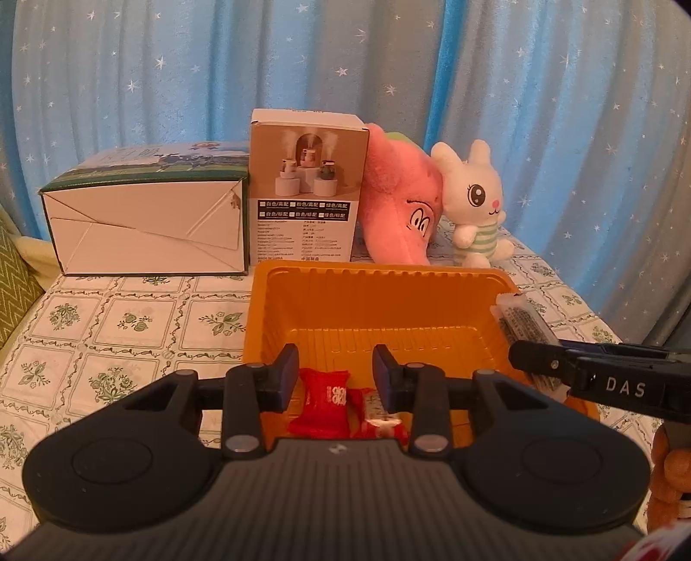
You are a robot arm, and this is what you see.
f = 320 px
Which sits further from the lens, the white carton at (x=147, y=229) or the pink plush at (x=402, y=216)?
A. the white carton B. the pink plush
B.
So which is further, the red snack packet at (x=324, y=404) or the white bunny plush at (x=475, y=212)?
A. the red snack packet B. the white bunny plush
B.
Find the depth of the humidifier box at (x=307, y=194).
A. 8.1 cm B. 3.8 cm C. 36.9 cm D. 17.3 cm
C.
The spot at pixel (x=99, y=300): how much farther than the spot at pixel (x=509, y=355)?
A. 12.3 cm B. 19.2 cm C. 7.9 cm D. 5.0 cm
A.
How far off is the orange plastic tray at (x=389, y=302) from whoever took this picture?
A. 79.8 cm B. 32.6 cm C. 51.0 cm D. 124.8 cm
B.
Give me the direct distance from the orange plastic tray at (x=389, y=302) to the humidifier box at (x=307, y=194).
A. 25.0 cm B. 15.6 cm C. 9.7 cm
B.
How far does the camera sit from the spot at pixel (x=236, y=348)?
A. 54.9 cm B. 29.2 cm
B.
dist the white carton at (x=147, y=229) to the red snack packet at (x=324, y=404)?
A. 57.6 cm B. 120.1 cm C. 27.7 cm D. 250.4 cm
C.
